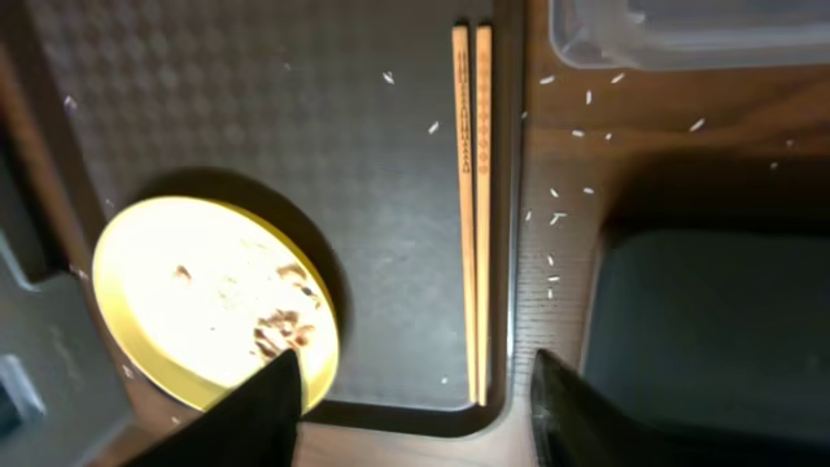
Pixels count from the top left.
> For the fingertips to meet the thin wooden stick located at column 485, row 31, what sideways, vertical and forward/back shift is required, in metres? Round it.
Right: 0.04 meters, up: 0.07 meters, forward: 0.15 meters
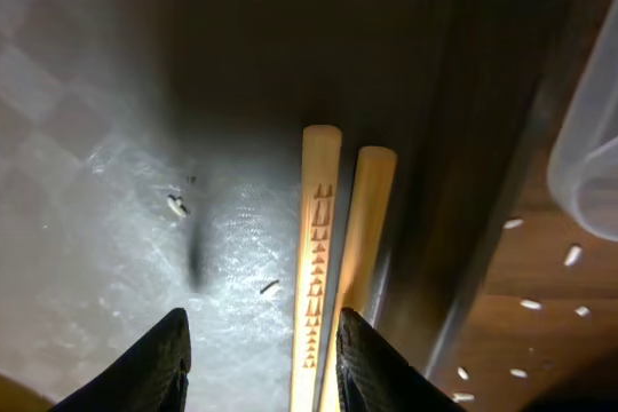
> For the fingertips to meet the thin wooden stick located at column 322, row 136, what sideways, vertical and forward/back shift is required, in metres? Round it.
Right: 0.01 meters, up: 0.05 meters, forward: 0.00 meters
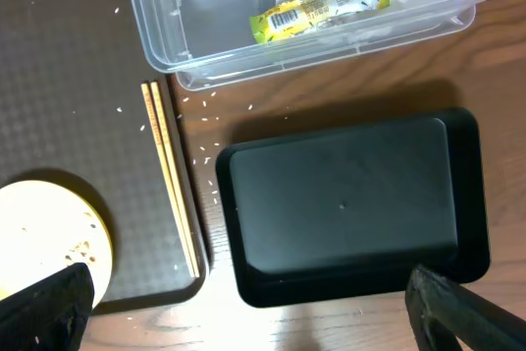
> For the fingertips to meet the thin wooden stick located at column 144, row 85, what sideways, vertical and forward/back shift is required, in metres? Round it.
Left: 0.12 meters, up: 0.01 meters, forward: 0.31 meters
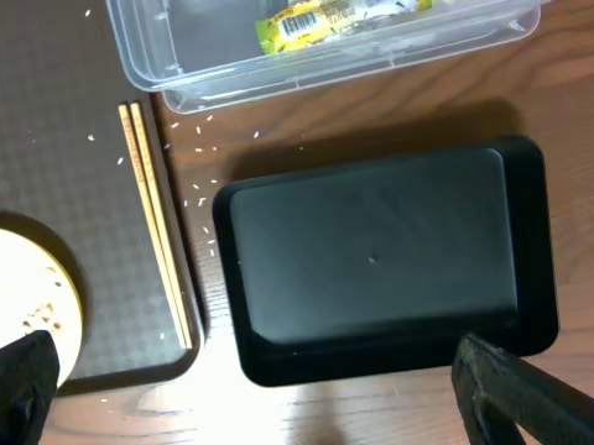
> For the fingertips to meet the thin wooden stick located at column 123, row 106, what sideways, vertical and forward/back shift is required, in metres? Round it.
Left: 0.12 meters, up: 0.01 meters, forward: 0.31 meters
